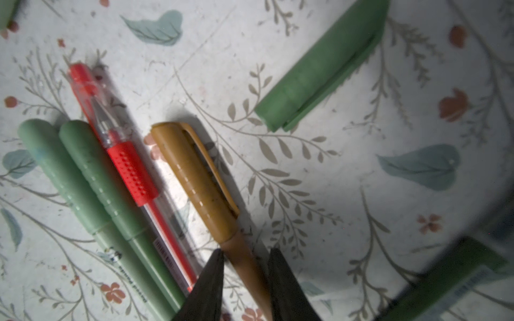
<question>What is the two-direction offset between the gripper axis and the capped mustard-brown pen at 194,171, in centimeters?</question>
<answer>The gripper should go 2.5 centimeters to the left and 4.6 centimeters up.</answer>
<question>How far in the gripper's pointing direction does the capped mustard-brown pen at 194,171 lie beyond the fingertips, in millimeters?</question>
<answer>Roughly 8 millimeters.</answer>
